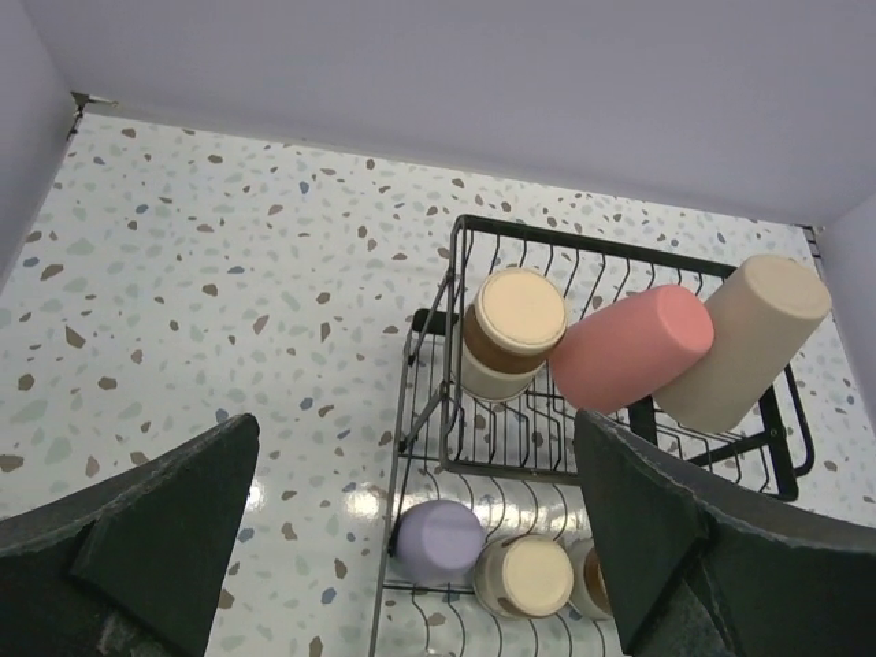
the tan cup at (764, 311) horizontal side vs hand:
right
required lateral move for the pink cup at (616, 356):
right
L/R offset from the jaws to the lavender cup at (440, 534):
0.003 meters right
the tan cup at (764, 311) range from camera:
0.348 meters
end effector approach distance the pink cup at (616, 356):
0.155 meters
